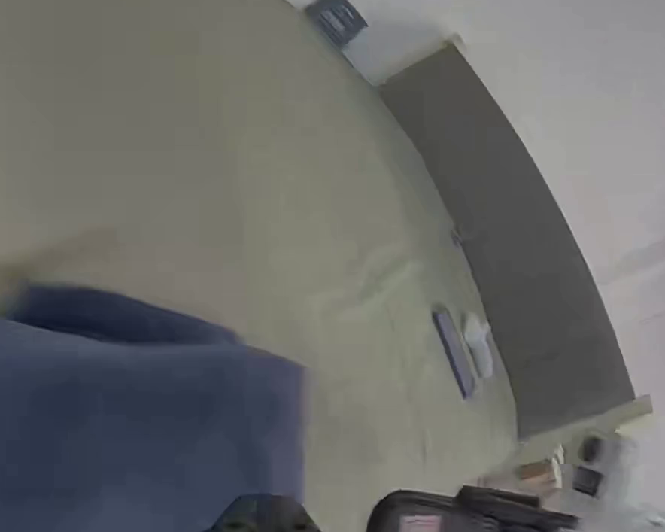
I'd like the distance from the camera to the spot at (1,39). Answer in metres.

about 0.198m

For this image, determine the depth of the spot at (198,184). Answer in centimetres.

about 31.5cm

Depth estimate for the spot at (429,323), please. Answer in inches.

about 26.6in

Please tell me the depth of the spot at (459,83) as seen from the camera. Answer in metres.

about 1.202m

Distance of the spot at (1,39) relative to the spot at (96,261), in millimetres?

about 174mm

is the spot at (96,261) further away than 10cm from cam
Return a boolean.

true

